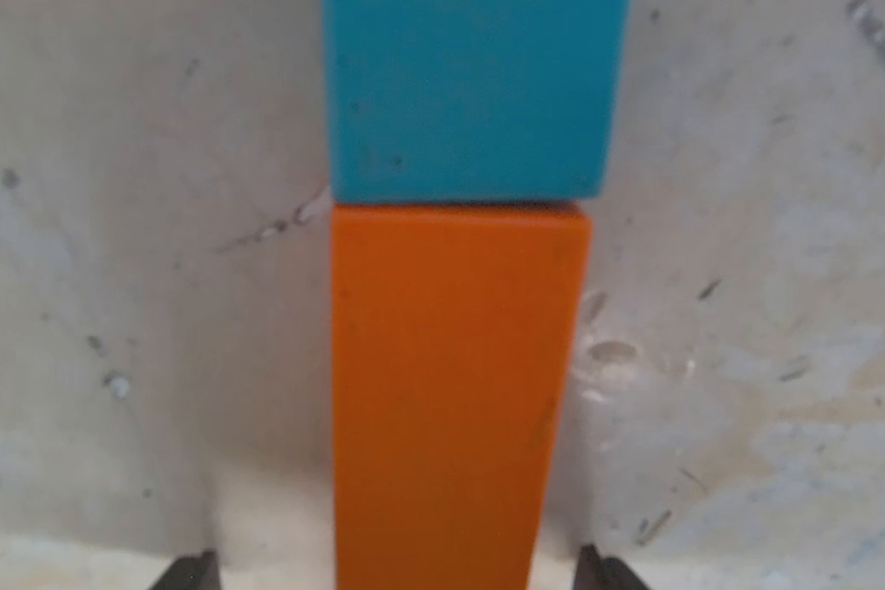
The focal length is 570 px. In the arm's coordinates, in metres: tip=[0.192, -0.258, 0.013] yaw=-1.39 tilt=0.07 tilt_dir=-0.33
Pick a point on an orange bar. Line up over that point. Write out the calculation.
Orange bar: at (455, 281)
Spot straight below the gripper: (382, 575)
Gap right in the picture ≈ 0.007 m
Gap up in the picture ≈ 0.058 m
Picture right, in the arm's axes = (cos(yaw), sin(yaw)) = (cos(-1.39), sin(-1.39)) = (0.180, -0.984)
Picture up, in the arm's axes = (-sin(yaw), cos(yaw)) = (0.984, 0.180)
Move = gap right * picture right + gap up * picture up = 0.007 * (0.180, -0.984) + 0.058 * (0.984, 0.180) = (0.058, 0.004) m
Target = tip + move = (0.192, -0.258) + (0.058, 0.004) = (0.250, -0.254) m
Length of the move = sqrt(0.058^2 + 0.004^2) = 0.058 m
Lined up before the move (within 0.02 m)? 0.058 >= 0.02, so no
